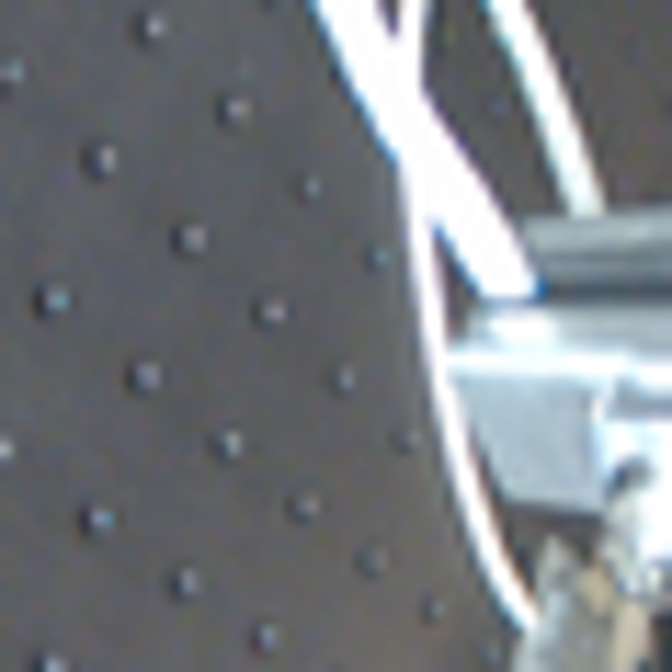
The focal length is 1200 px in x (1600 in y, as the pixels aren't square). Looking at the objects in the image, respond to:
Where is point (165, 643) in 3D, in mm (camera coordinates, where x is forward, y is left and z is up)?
(256, 37, -50)

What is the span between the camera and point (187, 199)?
0.259 metres

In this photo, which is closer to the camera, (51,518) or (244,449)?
(51,518)

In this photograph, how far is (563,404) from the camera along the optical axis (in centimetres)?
12.9

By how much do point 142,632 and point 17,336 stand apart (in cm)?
5.6

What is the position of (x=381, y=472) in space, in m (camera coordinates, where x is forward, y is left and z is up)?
(0.298, -0.011, -0.026)

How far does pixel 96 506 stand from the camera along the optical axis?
244 mm

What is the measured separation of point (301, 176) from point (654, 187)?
15.0 centimetres

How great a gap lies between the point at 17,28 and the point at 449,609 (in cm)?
16.2

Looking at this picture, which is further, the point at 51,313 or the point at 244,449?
the point at 244,449

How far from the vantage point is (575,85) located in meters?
0.350

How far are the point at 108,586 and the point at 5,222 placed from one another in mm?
62

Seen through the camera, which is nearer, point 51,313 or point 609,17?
point 51,313

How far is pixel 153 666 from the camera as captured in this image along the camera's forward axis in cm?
25.4

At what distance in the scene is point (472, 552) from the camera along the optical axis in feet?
1.052

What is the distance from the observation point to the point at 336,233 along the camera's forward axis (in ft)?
0.943

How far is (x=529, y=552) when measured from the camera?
0.338 meters
